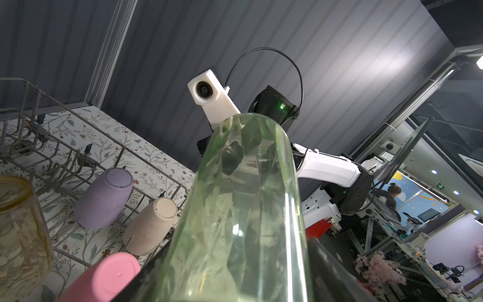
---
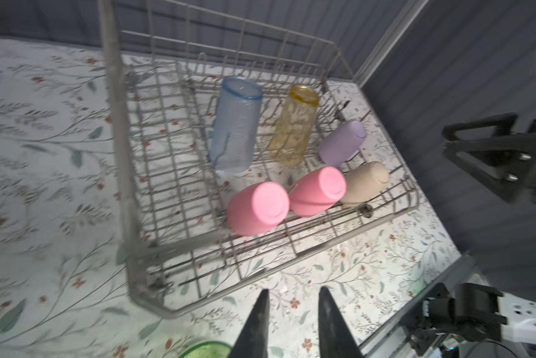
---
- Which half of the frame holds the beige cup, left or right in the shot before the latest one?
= left
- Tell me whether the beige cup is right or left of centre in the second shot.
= right
